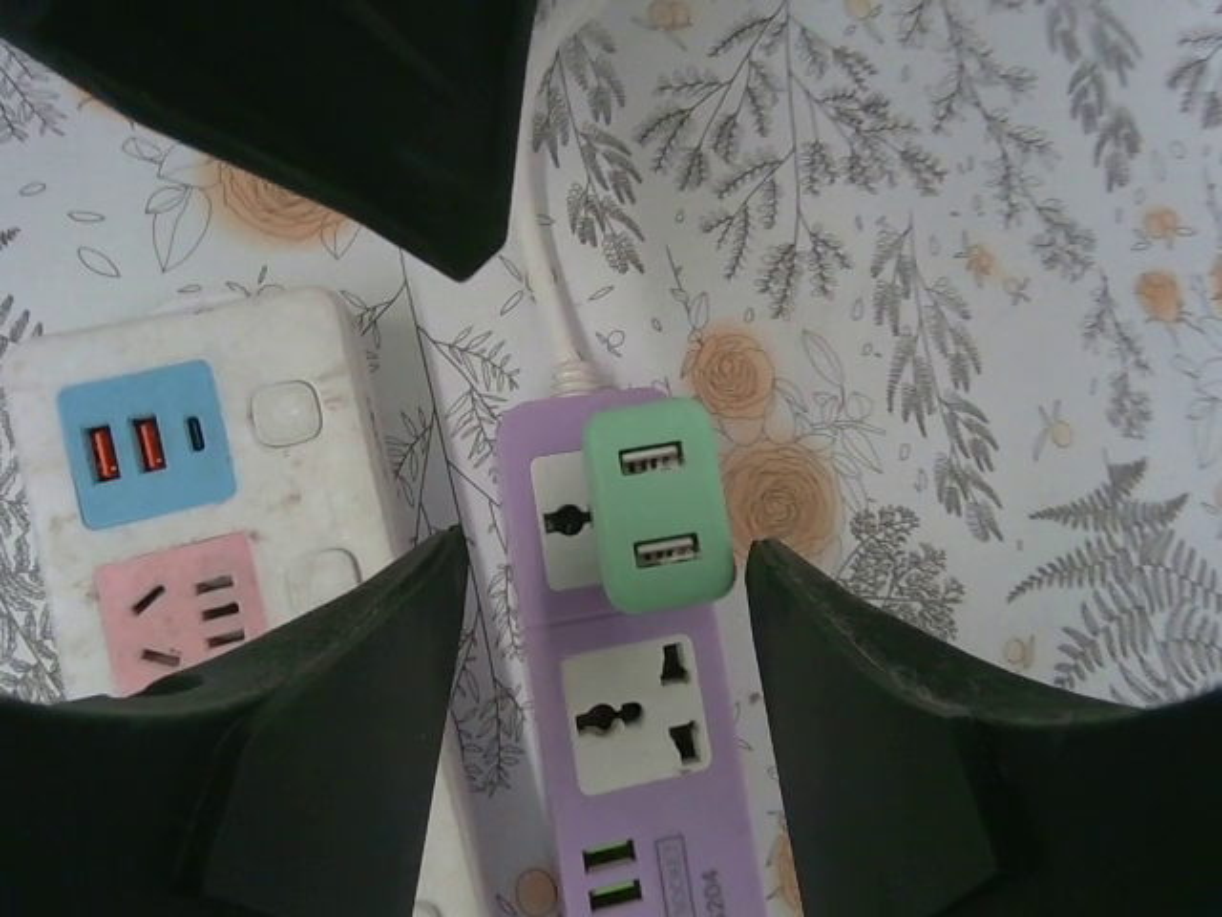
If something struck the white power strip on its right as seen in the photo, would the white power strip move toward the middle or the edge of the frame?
The edge
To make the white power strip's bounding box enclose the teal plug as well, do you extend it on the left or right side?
Right
